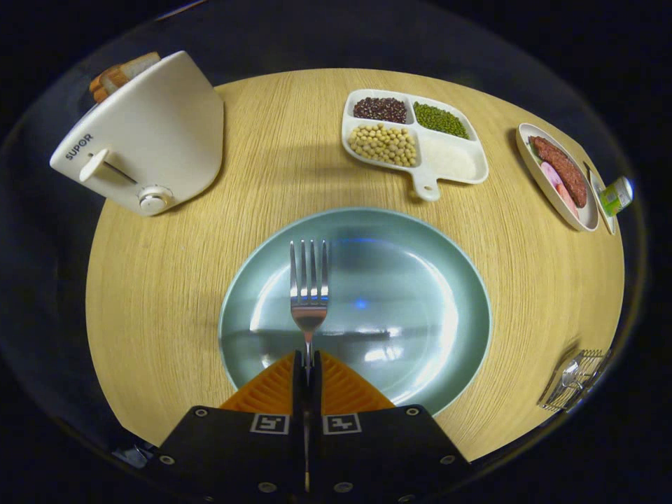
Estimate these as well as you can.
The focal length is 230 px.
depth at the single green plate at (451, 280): 16.5 centimeters.
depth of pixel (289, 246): 16.9 centimeters.
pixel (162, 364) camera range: 16.3 centimeters.
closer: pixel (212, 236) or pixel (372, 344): Pixel (372, 344).
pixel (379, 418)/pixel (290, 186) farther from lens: Pixel (290, 186).
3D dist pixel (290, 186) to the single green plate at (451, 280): 17.3 centimeters.
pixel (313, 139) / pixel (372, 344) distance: 24.0 centimeters.
